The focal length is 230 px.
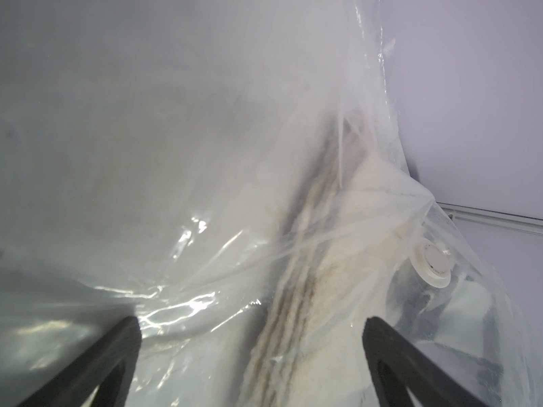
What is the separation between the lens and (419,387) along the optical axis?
69 mm

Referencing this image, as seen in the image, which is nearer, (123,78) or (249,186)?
(123,78)

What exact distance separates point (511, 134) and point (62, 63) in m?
0.465

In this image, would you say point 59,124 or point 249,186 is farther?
point 249,186

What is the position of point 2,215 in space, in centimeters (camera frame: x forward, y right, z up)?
(5.6, -7.2, -0.3)

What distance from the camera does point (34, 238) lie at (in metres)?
0.062

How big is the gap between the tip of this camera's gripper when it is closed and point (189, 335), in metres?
0.040

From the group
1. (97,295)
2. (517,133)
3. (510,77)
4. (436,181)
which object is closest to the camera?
(97,295)

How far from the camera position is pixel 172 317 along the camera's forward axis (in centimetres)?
10.2

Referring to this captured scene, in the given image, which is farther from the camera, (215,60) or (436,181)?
(436,181)

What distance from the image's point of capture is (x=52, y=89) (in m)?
0.058

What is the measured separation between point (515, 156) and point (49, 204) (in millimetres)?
534

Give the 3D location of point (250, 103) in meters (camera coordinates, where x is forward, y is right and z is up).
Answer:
(0.116, -0.011, 0.048)

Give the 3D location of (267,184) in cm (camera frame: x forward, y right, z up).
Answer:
(14.1, -0.3, 1.1)

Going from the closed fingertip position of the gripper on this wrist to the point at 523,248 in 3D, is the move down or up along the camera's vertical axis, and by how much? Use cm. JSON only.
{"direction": "down", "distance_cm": 6.0}

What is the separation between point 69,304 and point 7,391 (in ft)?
0.082

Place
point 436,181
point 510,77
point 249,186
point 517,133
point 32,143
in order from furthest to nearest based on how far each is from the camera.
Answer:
point 436,181 → point 517,133 → point 510,77 → point 249,186 → point 32,143

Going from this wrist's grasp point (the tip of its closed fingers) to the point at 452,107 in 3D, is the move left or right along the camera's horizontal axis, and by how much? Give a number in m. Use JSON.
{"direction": "right", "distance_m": 0.243}

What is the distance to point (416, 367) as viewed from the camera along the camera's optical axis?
7.1cm

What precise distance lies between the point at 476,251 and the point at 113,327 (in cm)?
90.5

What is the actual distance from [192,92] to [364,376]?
216 mm

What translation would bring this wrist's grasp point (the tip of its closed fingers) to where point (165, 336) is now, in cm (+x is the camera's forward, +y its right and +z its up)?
(0.5, -4.2, -0.7)

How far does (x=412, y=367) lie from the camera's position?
7.2 centimetres

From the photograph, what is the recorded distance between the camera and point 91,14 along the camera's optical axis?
0.203 feet

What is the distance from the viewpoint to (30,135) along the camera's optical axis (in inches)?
2.22

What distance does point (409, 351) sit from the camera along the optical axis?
7.7cm

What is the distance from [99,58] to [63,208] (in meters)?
0.044
